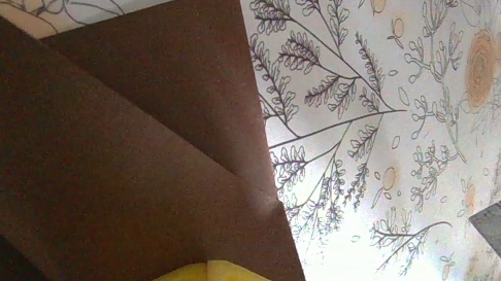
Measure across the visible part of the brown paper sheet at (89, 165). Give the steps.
Actual size: about 3.3 cm
Endpoints: (23, 252), (135, 106)
Size in the image = sqrt((135 - 23)^2 + (252 - 106)^2) = 184 px
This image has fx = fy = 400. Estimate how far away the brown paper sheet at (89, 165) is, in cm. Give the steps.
Depth = focal length * actual size / size in the image = 400 * 3.3 / 184 = 7.2 cm
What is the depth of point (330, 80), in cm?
11.9
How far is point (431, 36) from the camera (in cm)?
15.9
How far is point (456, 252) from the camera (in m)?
0.21
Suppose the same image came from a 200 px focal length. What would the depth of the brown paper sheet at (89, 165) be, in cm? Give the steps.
Depth = focal length * actual size / size in the image = 200 * 3.3 / 184 = 3.6 cm
